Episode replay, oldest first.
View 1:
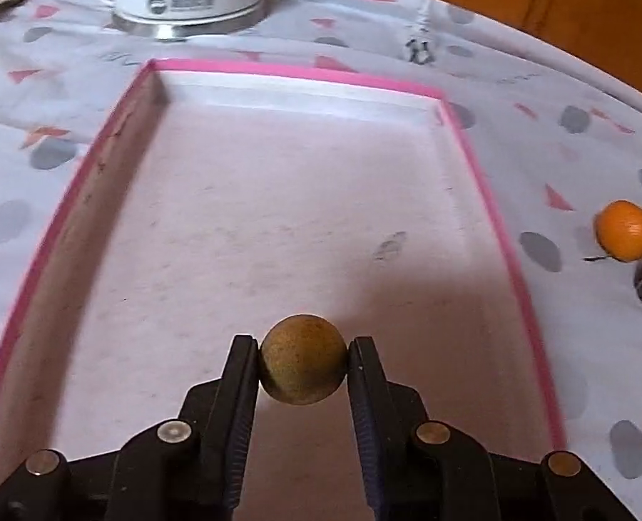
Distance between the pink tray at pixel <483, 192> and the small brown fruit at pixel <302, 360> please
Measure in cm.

~14.1 cm

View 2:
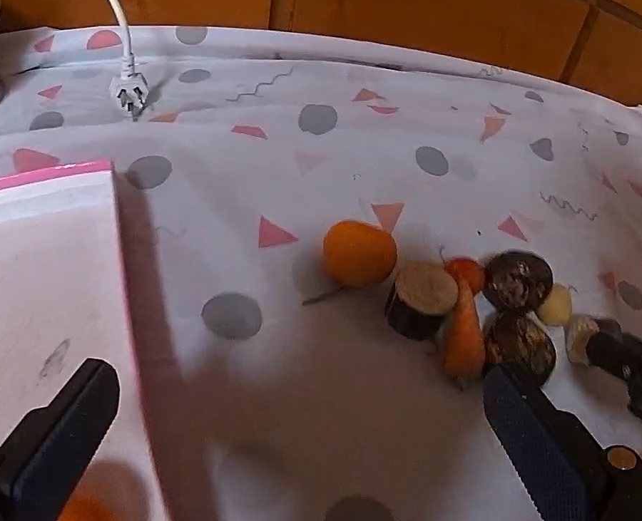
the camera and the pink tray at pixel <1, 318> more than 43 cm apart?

no

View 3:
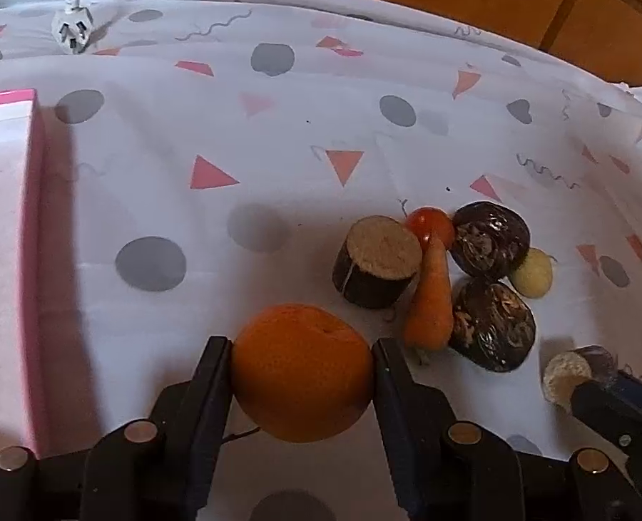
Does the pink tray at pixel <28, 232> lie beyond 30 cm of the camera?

no

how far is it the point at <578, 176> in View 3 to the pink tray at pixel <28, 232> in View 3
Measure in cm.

~40.2 cm

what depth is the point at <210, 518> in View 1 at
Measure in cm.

~6.3 cm

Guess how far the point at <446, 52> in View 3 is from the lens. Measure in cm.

~38.5 cm

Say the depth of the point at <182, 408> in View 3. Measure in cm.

~8.5 cm

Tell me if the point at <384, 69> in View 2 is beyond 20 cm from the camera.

yes

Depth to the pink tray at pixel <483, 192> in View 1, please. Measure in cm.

~20.4 cm

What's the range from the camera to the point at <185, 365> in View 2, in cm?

~19.3 cm

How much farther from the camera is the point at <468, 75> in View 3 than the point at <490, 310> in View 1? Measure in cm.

14.1 cm

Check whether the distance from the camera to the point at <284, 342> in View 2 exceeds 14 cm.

yes

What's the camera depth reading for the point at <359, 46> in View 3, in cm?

~34.7 cm

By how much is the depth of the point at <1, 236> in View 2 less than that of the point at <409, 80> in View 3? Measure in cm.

10.6 cm

